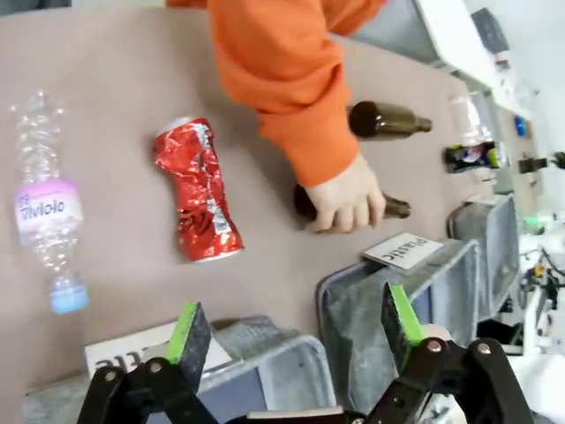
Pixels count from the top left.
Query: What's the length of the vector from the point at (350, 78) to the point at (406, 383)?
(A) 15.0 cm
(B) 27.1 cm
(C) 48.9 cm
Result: C
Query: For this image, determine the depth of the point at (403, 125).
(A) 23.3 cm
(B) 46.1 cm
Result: B
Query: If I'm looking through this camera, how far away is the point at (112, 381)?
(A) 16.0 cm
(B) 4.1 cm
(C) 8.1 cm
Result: C
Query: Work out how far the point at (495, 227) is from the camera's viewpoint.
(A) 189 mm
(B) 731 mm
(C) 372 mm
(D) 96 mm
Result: B
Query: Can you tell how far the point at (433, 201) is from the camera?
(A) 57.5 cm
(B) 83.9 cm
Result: A
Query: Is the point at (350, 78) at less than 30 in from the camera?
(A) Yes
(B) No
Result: A
